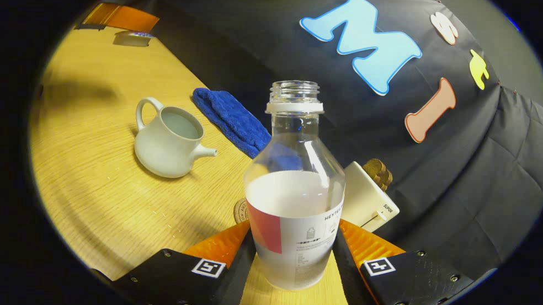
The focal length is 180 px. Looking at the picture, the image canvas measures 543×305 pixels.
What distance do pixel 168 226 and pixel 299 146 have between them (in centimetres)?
16.5

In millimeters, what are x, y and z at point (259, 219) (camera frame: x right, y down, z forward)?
(-8, 42, 90)

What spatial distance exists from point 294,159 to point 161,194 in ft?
0.572

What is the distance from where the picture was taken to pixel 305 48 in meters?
0.389

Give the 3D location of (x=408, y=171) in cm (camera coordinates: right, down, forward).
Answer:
(47.4, 8.5, 47.2)

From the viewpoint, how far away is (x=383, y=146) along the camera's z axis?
461mm

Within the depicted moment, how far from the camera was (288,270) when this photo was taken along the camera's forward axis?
0.094 metres

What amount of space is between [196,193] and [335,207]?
0.623 feet

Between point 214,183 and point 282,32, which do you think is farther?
point 282,32

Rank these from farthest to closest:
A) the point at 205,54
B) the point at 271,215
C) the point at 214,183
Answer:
the point at 205,54, the point at 214,183, the point at 271,215

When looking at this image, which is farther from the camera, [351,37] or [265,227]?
[351,37]

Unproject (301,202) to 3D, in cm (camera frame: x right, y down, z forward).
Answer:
(1.4, 2.7, 8.0)

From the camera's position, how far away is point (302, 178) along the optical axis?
0.082 m

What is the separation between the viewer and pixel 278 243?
87 mm

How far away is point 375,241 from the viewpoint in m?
0.085

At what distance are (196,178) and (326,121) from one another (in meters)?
0.373

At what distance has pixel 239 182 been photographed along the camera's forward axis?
11.88 inches

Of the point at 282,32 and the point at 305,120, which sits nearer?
the point at 305,120

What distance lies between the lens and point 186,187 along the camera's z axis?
0.695 feet

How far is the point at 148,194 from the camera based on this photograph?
0.158 m

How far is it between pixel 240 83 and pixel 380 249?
19.99 inches

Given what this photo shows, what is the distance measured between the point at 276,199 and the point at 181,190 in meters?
0.170

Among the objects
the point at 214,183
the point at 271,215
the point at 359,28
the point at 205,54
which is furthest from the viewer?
the point at 205,54
